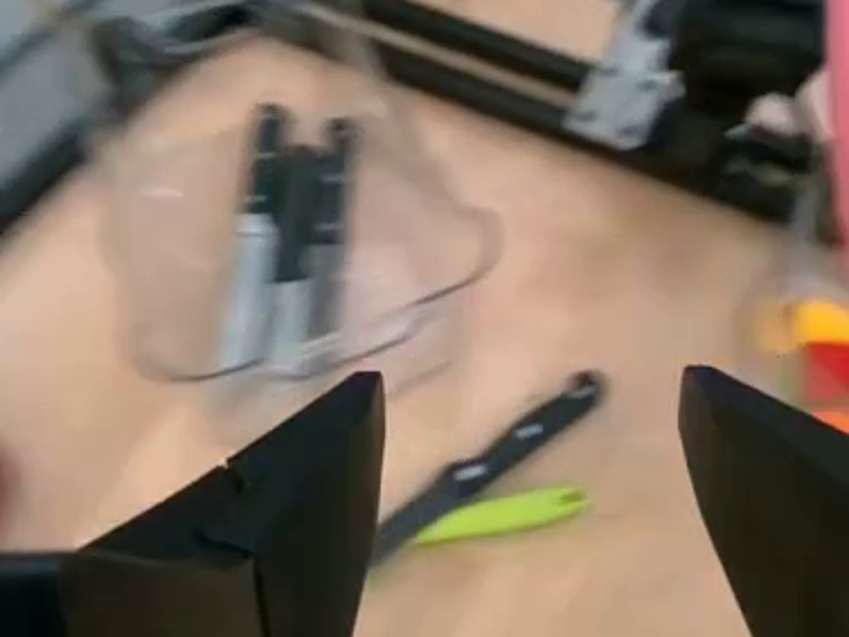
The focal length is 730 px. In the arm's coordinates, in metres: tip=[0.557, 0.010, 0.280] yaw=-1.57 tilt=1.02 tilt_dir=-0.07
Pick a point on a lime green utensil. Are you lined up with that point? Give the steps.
Lime green utensil: at (514, 514)
Where the gripper would land if lowered straight down: below the picture
Gap right in the picture ≈ 0.048 m
Gap up in the picture ≈ 0.074 m
Picture right, in the arm's axes = (cos(yaw), sin(yaw)) = (cos(-1.57), sin(-1.57)) = (0.001, -1.000)
Picture up, in the arm's axes = (-sin(yaw), cos(yaw)) = (1.000, 0.001)
Move = gap right × picture right + gap up × picture up = 0.048 × (0.001, -1.000) + 0.074 × (1.000, 0.001) = (0.074, -0.048) m
Target = tip + move = (0.557, 0.010) + (0.074, -0.048) = (0.631, -0.038) m
Distance to move = √(0.074² + (-0.048)²) = 0.088 m
Lined up (within 0.02 m)? 0.088 ≥ 0.02, so no
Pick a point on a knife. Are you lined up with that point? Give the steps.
Knife: at (469, 473)
Where the gripper would land if lowered straight down: below the picture
Gap right in the picture ≈ 0.024 m
Gap up in the picture ≈ 0.092 m
Picture right, in the arm's axes = (cos(yaw), sin(yaw)) = (cos(-1.57), sin(-1.57)) = (0.001, -1.000)
Picture up, in the arm's axes = (-sin(yaw), cos(yaw)) = (1.000, 0.001)
Move = gap right × picture right + gap up × picture up = 0.024 × (0.001, -1.000) + 0.092 × (1.000, 0.001) = (0.092, -0.024) m
Target = tip + move = (0.557, 0.010) + (0.092, -0.024) = (0.649, -0.014) m
Distance to move = √(0.092² + (-0.024)²) = 0.095 m
Lined up (within 0.02 m)? 0.095 ≥ 0.02, so no
